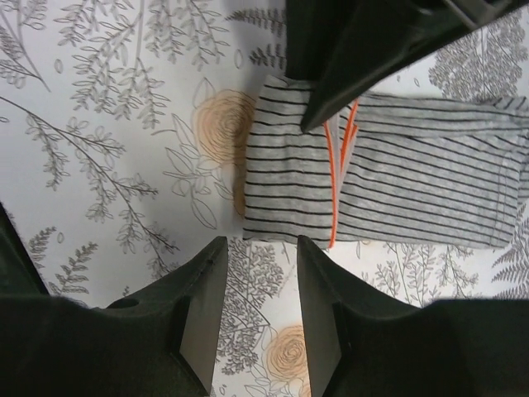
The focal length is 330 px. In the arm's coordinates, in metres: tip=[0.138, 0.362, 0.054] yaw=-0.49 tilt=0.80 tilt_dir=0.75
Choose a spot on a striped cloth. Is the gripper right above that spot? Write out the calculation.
Striped cloth: at (438, 174)
Where the gripper would land: (243, 229)
Offset right in the image ~ 0.135 m
Offset up in the image ~ 0.030 m
Image right, in the arm's axes = (cos(yaw), sin(yaw)) = (cos(-0.49), sin(-0.49)) = (0.882, -0.471)
Image up, in the arm's axes = (-sin(yaw), cos(yaw)) = (0.471, 0.882)
Move = offset right * image right + offset up * image up = 0.135 * (0.882, -0.471) + 0.030 * (0.471, 0.882) = (0.133, -0.037) m
Goal = tip + move = (0.138, 0.362) + (0.133, -0.037) = (0.271, 0.325) m
Length of the move = sqrt(0.133**2 + (-0.037)**2) = 0.138 m
Lined up (within 0.02 m)? 0.138 >= 0.02, so no
